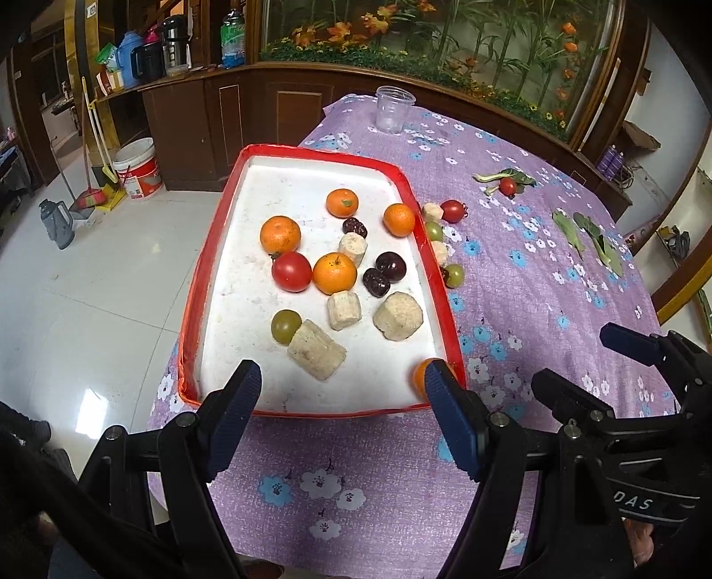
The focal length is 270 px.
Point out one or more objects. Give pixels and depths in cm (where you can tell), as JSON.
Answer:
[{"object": "green tomato", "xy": [286, 325], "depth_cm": 19.1}, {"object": "pale tiled floor", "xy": [89, 276]}, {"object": "shallow tray", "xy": [214, 250], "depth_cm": 22.0}, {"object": "glossy red tomato", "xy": [292, 271], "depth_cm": 21.2}]

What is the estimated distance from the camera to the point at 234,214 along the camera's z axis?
267 mm

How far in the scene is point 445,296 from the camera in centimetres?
22.8

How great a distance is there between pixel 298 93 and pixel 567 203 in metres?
1.230

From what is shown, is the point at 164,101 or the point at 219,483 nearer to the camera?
the point at 219,483

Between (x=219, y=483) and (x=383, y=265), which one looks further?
(x=383, y=265)

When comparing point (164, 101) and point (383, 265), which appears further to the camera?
point (164, 101)

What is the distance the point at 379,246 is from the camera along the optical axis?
0.918 feet

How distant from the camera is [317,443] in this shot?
6.72 inches

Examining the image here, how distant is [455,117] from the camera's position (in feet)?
3.534

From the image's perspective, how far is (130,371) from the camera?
0.839 meters

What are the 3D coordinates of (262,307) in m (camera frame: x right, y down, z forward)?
(-0.065, 0.013, 0.217)

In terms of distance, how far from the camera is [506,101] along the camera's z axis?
969mm

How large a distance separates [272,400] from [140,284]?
127.2 centimetres

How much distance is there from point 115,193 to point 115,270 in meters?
0.711

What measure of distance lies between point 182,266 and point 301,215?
112.7 cm

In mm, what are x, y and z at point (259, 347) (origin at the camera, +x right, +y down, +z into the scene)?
(-63, 42, 199)

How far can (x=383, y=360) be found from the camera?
0.696 ft
